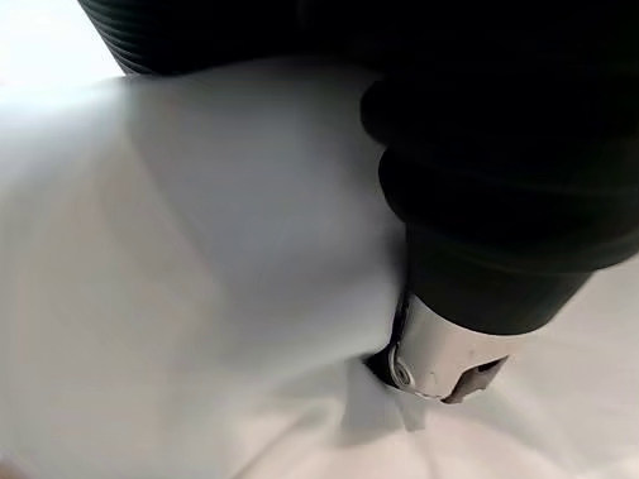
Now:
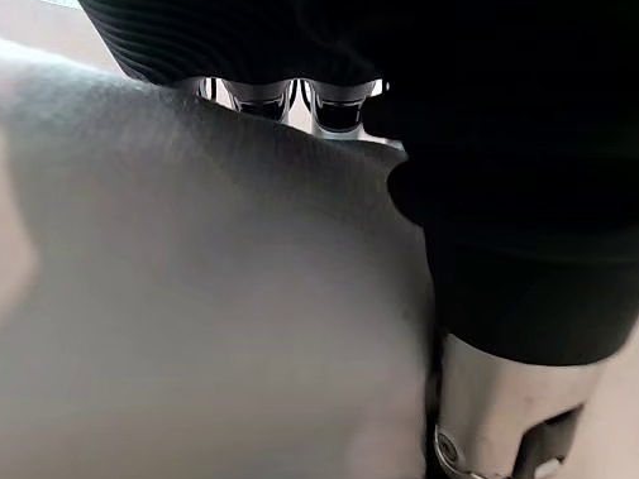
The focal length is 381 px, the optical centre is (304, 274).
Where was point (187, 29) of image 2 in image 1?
on the gripper
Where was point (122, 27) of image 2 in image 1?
on the gripper
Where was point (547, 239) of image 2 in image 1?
on the gripper
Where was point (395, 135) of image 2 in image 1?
on the gripper
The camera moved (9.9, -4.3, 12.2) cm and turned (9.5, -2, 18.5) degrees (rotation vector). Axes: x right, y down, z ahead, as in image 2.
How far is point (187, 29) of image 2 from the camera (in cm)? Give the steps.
Same point in image 1: it moves with the camera, so can't triangulate
Estimated depth ≈ 8.1 cm
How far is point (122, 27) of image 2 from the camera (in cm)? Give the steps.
Same point in image 1: it moves with the camera, so can't triangulate
Estimated depth ≈ 8.4 cm
